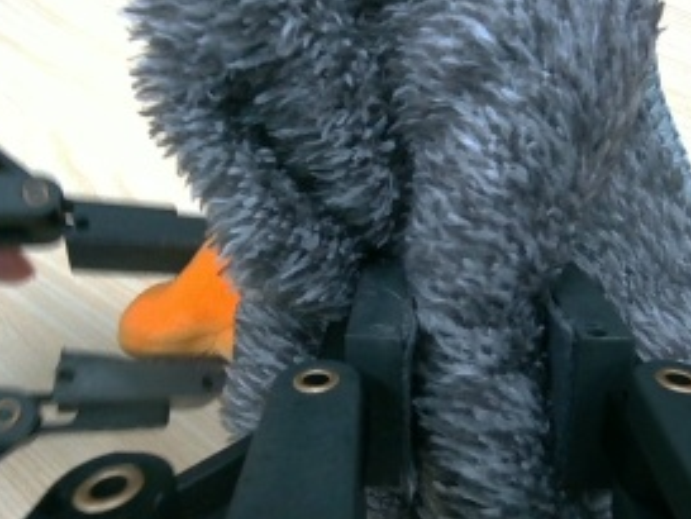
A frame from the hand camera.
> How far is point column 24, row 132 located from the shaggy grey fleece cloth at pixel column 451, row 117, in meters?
about 0.288 m
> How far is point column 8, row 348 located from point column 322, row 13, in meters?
about 0.218 m
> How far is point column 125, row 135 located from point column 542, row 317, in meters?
about 0.261 m
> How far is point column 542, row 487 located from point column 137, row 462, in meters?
about 0.055 m
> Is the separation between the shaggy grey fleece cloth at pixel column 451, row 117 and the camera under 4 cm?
no
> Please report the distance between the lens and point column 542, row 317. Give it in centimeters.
about 8.1 cm
